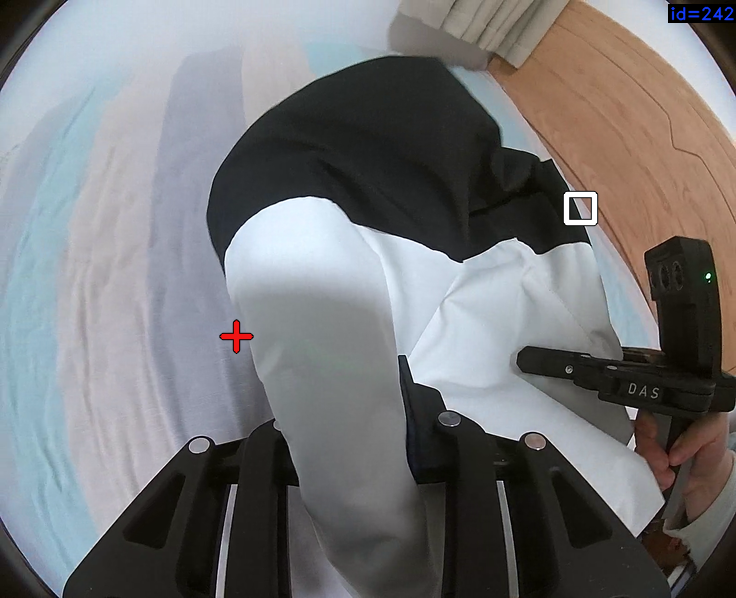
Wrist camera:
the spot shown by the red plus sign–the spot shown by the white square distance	84 centimetres.
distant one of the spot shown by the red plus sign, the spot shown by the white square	The spot shown by the white square.
